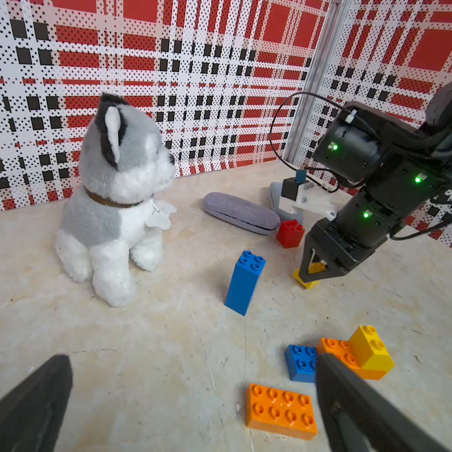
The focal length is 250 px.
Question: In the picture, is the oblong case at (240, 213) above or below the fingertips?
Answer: above

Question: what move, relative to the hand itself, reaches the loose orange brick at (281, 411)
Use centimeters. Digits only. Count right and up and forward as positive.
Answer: (+9.0, -18.2, +8.4)

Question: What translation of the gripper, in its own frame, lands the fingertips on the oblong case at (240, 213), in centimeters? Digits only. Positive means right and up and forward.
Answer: (+9.7, -12.1, +39.0)

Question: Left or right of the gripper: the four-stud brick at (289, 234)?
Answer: right

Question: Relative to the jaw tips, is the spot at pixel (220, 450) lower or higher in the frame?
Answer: lower

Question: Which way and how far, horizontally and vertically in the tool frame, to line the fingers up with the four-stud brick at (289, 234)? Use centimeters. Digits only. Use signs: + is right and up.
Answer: (+18.3, -14.1)

